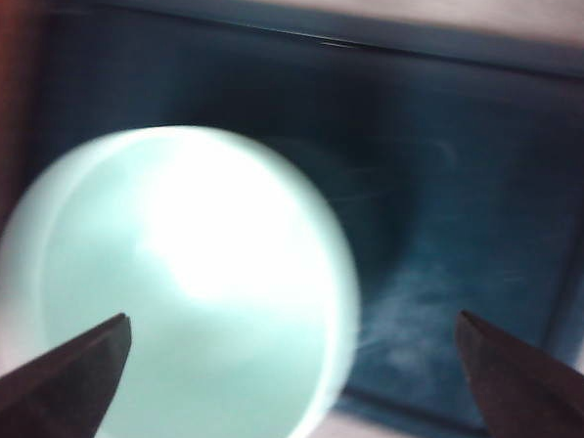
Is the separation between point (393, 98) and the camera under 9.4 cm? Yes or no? no
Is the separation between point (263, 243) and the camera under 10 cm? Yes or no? no
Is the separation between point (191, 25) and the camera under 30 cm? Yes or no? yes
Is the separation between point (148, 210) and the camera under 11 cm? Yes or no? no
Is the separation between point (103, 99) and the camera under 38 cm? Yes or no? yes
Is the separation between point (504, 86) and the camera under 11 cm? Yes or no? no
